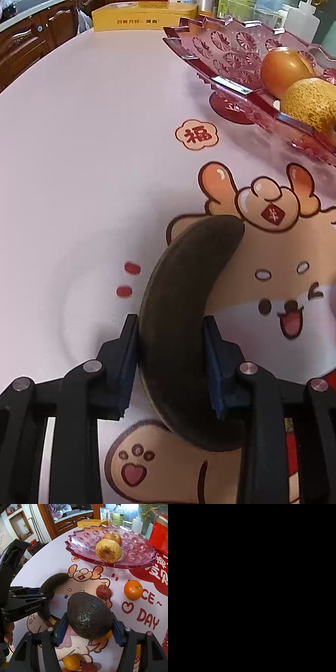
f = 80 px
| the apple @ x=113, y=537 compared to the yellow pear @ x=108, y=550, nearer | yellow pear |
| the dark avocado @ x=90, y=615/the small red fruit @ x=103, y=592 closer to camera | dark avocado |
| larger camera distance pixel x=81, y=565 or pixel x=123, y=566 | pixel x=81, y=565 |
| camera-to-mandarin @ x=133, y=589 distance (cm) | 13.7 |
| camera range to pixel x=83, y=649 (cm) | 12.5 |
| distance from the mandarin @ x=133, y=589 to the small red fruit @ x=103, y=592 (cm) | 6.3 |
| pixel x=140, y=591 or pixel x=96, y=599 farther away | pixel x=140, y=591 |
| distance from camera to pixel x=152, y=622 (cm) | 12.0 |
